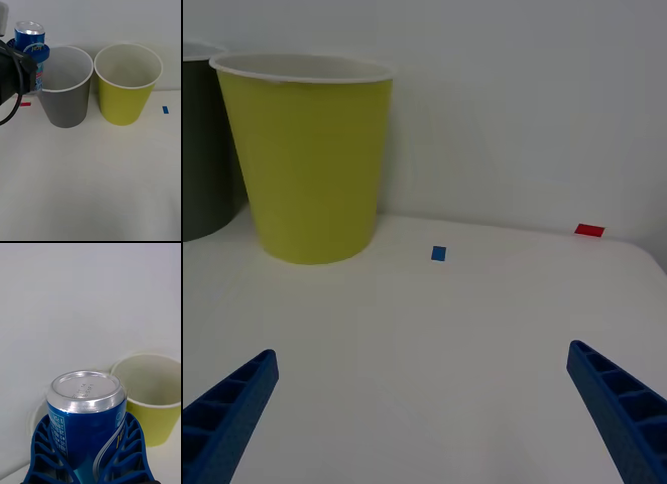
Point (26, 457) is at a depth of 0.469 metres.
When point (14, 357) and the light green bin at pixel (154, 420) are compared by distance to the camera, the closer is point (14, 357).
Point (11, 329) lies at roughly 0.282 metres from the camera.
